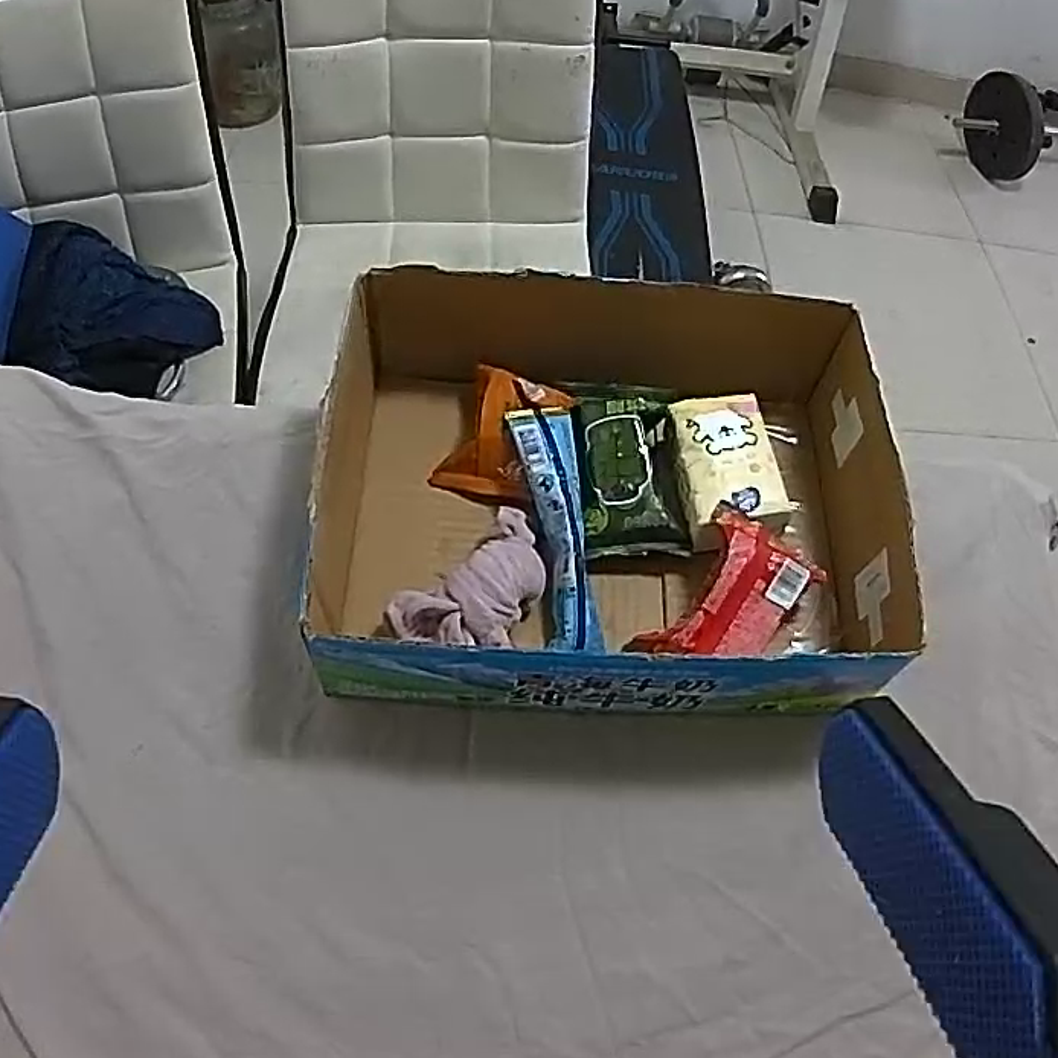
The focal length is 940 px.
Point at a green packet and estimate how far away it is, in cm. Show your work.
Pixel: (625, 429)
Endpoints: (621, 387), (640, 555)
Size in pixels = √((640 - 621)² + (555 - 387)²) = 169 px
Physical size ≈ 10.9 cm
Depth = focal length · physical size / size in pixels = 940 · 10.9 / 169 = 60.6 cm
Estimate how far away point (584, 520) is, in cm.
56.8
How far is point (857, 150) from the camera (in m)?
2.060
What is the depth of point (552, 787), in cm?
49.6
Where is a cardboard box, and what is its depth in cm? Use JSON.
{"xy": [423, 333], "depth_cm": 62.0}
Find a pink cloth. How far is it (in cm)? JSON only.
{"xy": [499, 580], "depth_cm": 52.2}
